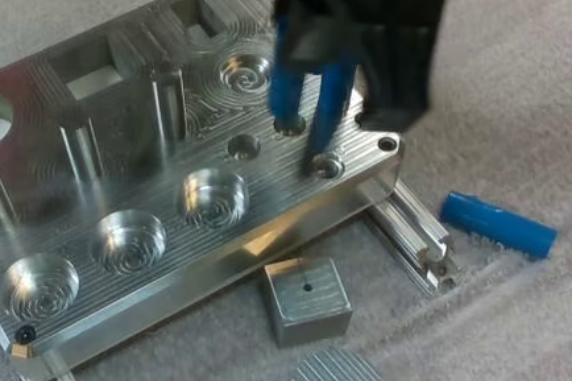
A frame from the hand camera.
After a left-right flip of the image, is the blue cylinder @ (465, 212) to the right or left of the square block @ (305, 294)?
left
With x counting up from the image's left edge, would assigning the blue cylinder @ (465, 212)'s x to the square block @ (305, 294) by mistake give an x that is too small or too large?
too large
